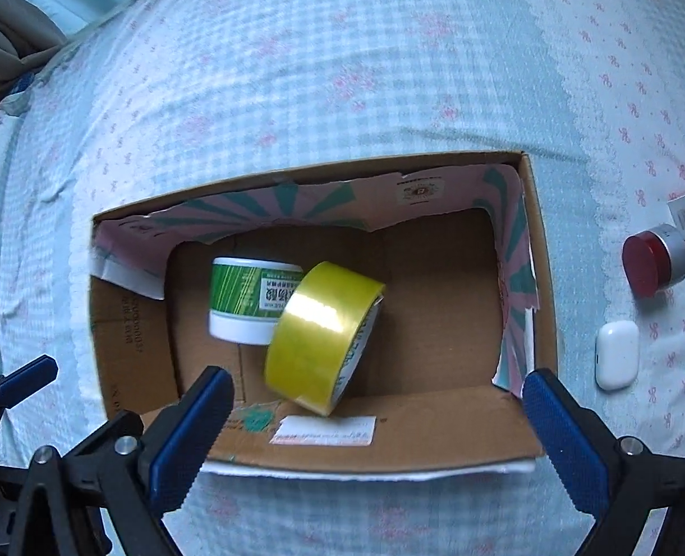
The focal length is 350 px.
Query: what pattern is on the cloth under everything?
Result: It has pale blue and white checks with small pink floral prints.
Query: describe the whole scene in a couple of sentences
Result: An open cardboard box sits on a patterned cloth, holding a roll of yellow tape and a white tub with a green label. A red-lidded jar and a small white case lie to the right of the box, and black gripper parts with blue pads show along the lower edges.
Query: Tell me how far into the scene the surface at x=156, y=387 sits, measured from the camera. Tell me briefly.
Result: 26.2 cm or so.
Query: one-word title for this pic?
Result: Packing
